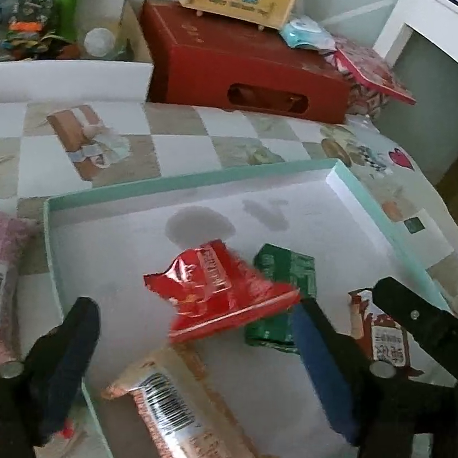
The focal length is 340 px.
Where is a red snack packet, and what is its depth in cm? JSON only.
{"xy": [215, 290], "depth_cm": 17.8}
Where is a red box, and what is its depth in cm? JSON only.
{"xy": [209, 60], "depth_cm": 41.7}
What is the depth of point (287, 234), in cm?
28.5
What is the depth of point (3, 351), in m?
0.15
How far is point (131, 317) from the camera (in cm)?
20.4
